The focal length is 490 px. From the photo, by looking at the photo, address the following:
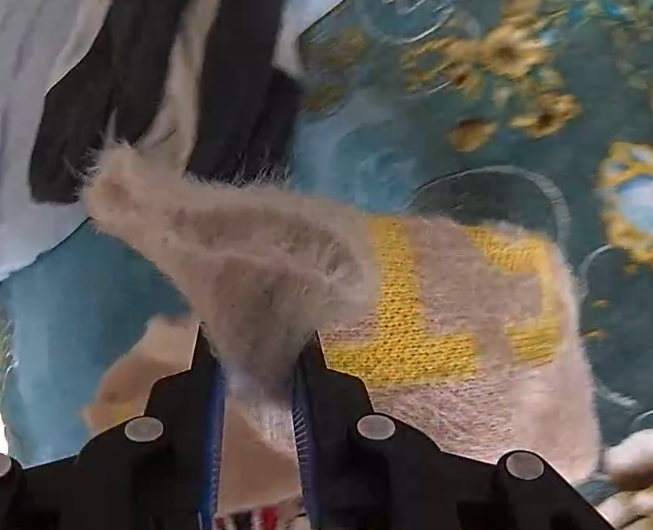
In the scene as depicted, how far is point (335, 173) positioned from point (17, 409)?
544 millimetres

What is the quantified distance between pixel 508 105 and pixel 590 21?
0.319 ft

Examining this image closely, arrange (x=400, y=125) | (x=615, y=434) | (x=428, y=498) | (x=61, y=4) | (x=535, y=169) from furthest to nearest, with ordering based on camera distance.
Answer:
(x=61, y=4)
(x=400, y=125)
(x=535, y=169)
(x=615, y=434)
(x=428, y=498)

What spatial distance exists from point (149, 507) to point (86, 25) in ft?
1.858

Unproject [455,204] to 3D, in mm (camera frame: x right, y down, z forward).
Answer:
(91, -41, 337)

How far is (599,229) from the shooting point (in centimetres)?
28.6

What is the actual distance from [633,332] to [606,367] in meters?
0.028

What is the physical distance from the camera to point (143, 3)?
0.368 meters

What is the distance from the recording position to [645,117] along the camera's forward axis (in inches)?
10.79

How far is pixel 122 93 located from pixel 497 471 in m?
0.483

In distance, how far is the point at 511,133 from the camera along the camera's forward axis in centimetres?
32.1

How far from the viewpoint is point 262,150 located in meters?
0.382

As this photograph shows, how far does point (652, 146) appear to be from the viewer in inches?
10.64

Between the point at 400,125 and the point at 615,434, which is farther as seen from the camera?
the point at 400,125

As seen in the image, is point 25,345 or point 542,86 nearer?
point 542,86

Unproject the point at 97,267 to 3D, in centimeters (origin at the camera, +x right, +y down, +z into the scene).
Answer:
(-25.8, 0.7, 51.4)

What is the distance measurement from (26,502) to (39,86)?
645mm

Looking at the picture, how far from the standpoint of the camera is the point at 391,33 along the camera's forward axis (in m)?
0.376

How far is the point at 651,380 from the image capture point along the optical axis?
0.256 metres

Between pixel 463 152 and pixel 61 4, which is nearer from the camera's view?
pixel 463 152

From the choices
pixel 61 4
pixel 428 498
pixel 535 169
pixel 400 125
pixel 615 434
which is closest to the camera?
pixel 428 498

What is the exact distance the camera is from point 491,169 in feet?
1.070

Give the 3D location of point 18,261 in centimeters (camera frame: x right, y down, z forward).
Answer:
(-40.0, 0.4, 55.5)
